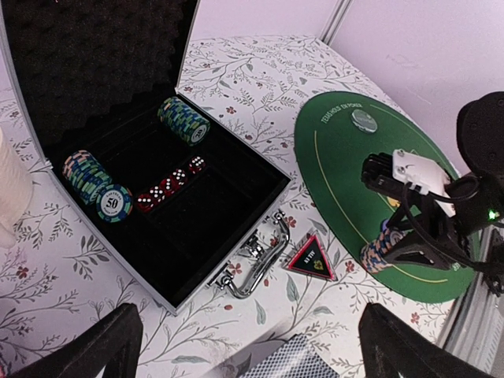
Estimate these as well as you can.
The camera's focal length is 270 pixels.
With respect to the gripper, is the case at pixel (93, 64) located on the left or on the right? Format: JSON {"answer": "left"}
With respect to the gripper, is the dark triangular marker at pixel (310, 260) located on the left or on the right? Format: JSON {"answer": "right"}
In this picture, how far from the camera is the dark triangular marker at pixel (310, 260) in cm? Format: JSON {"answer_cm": 29.6}
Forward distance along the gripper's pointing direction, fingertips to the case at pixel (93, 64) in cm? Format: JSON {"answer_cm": 17.8}
